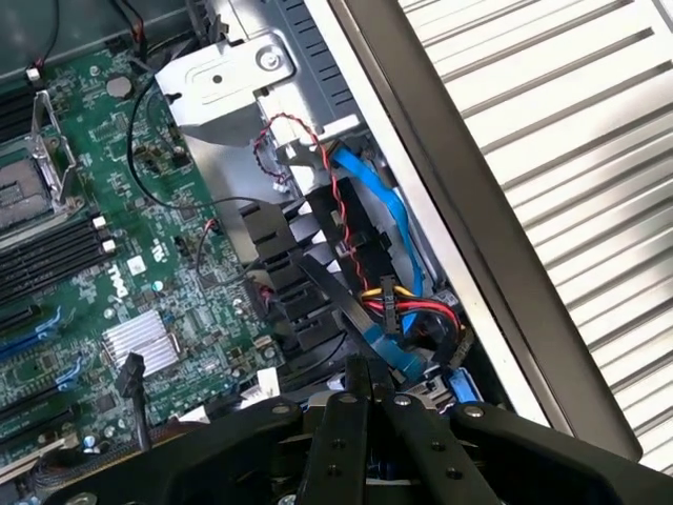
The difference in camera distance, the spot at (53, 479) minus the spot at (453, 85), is -7 inches.
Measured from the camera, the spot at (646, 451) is 14 inches away.
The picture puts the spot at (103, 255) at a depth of 13 inches.
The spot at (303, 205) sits 10 inches from the camera.
